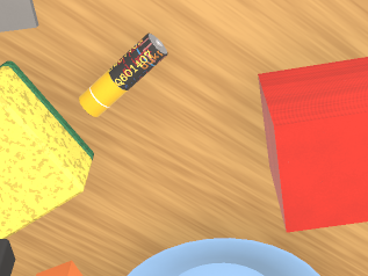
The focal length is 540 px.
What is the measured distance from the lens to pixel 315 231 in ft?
1.079

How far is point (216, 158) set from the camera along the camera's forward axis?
11.98 inches

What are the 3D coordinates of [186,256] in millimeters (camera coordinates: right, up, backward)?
(1, -68, -320)

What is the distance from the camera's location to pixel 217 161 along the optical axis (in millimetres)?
305

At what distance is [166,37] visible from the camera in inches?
10.63

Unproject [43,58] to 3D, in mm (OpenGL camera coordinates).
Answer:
(-72, 41, -276)

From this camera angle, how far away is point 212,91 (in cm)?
28.4

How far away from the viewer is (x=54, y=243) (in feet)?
1.098

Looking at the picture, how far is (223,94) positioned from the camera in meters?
0.285

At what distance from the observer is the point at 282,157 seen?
237 mm

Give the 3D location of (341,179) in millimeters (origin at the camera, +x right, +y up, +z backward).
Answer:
(69, -18, -242)

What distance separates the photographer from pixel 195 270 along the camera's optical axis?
339mm
